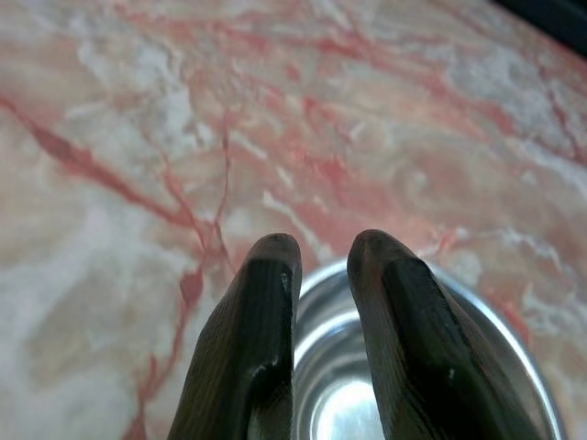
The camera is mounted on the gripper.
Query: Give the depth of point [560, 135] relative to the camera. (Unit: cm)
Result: approximately 39.2 cm
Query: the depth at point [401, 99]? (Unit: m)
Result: approximately 0.339 m
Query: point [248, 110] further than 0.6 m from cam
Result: no
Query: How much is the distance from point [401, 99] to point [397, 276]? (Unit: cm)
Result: approximately 30.4 cm
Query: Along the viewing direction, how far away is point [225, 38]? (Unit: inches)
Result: approximately 12.1 in
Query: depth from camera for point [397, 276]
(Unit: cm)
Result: approximately 7.1 cm
